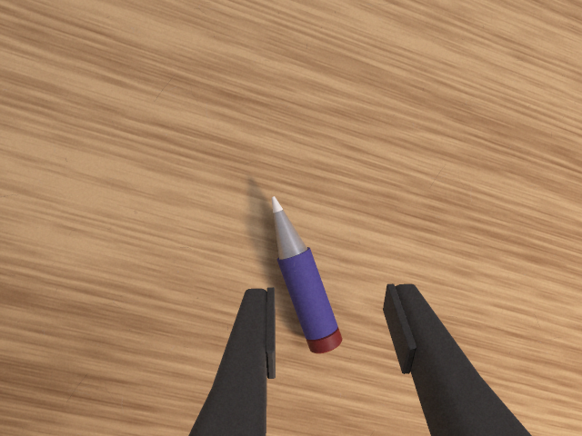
From the camera's viewpoint, the closer of the marker at (305, 286) and the surface at (531, 82) is the marker at (305, 286).
From the camera's viewpoint, the closer of the surface at (28, 262) and the surface at (402, 82) is the surface at (28, 262).
As far as I can tell, the surface at (15, 60) is 7.8 in from the camera.
The estimated distance from the marker at (305, 286) to the surface at (28, 262) is 5.4 in.
Relative to the camera, the surface at (12, 276) sits at a depth of 7.9 in.
